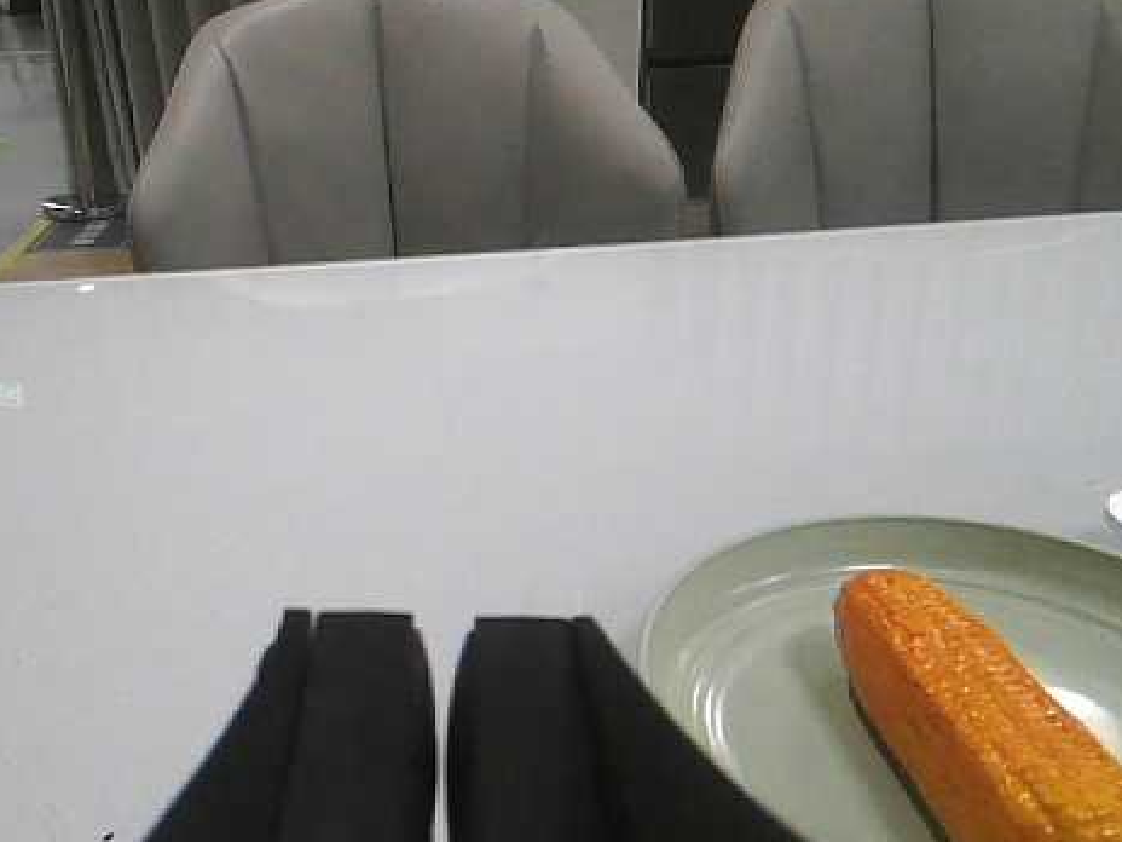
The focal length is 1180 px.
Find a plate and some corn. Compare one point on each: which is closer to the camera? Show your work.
Plate: at (741, 656), depth ≈ 39.5 cm
Corn: at (1040, 814), depth ≈ 28.8 cm
Depths: 28.8 < 39.5
Answer: corn
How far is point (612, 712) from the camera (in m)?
0.095
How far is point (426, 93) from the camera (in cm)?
110.8
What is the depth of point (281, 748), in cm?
9.0
